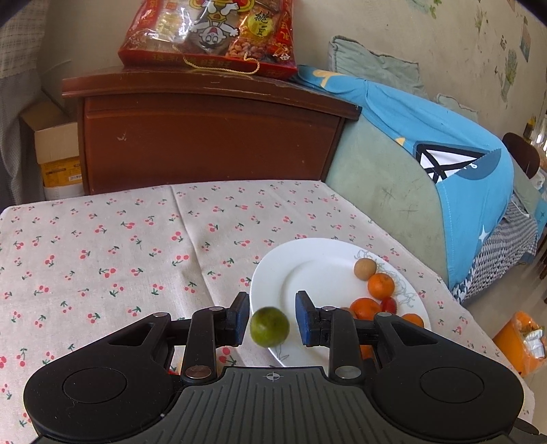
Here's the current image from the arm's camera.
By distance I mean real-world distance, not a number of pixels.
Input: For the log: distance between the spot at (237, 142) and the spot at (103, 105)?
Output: Close to 21.5 centimeters.
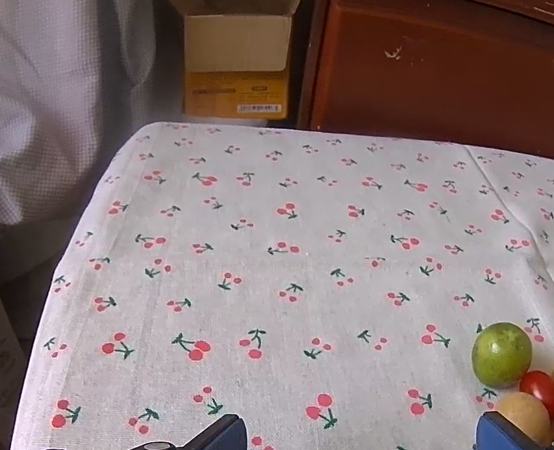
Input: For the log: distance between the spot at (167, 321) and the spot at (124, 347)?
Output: Close to 2.5 centimeters.
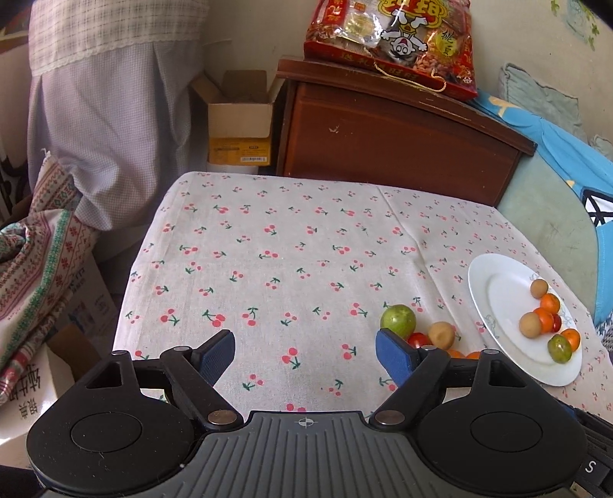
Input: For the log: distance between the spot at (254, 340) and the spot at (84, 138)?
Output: Close to 43.7 centimeters.
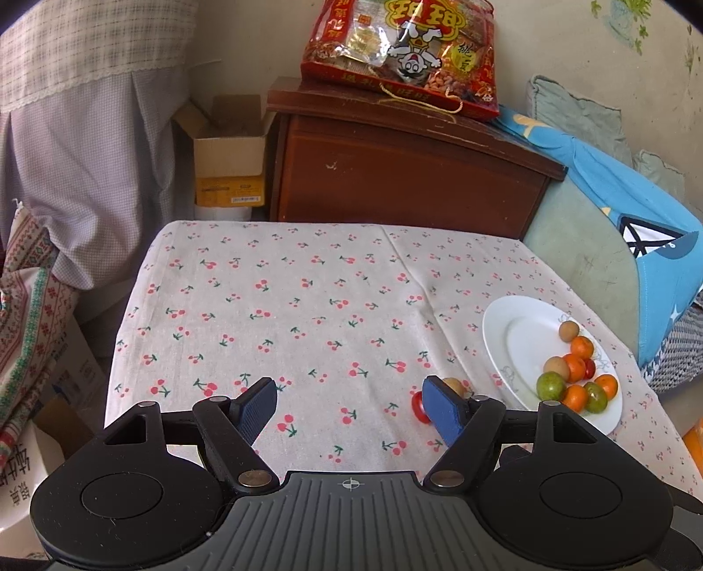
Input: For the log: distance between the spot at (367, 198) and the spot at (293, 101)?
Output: Close to 17.3 centimeters.
